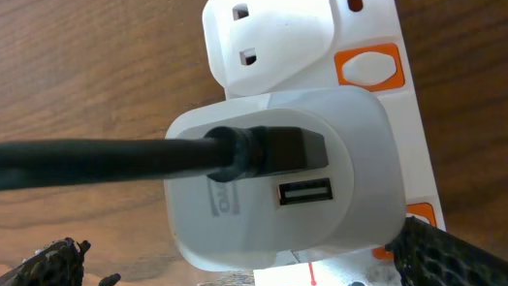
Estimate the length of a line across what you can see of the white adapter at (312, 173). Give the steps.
Physical size: about 6.5 cm
Edges: (165, 196), (398, 161)
Size in the image = sqrt((398 - 165)^2 + (196 - 161)^2) = 236 px
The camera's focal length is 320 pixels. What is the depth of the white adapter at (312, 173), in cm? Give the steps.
Distance = focal length * physical size / size in the image = 320 * 6.5 / 236 = 8.8 cm
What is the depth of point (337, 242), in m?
0.077
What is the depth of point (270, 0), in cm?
11.5
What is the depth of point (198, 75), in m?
0.159
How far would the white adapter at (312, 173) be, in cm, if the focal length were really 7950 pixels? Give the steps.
Distance = focal length * physical size / size in the image = 7950 * 6.5 / 236 = 219.0 cm
